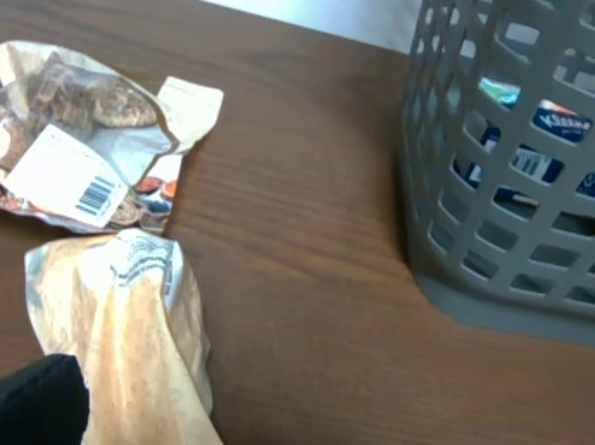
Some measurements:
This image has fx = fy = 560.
Question: lateral offset of the pale tan packet at (111, 285) from the end effector's fingertips. No need to be exact.
Answer: Left 9 cm.

Question: I need to center on the barcode label at (61, 178). Shift left or right?
Answer: Left.

Question: 10 cm forward along the gripper axis — would that still leave it short of the barcode label at (61, 178)?
Answer: Yes.

Question: fingertips to the pale tan packet at (111, 285), forward component along the approach axis only? No need to be exact.
Answer: 11 cm.

